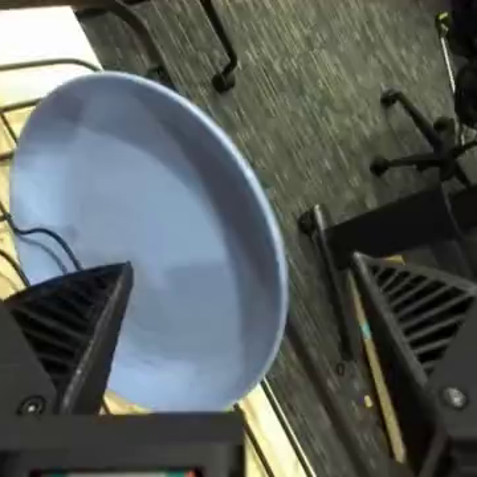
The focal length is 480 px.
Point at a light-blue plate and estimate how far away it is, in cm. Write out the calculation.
Location: (133, 178)
Edge pixels: (70, 82), (245, 393)
Span in the image = sqrt((245 - 70)^2 + (393 - 82)^2) = 357 px
True span: about 16.0 cm
Depth = focal length * true span / span in the image = 480 * 16.0 / 357 = 21.5 cm
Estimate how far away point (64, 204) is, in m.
0.239
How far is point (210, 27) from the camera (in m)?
1.739
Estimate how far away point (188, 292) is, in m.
0.233
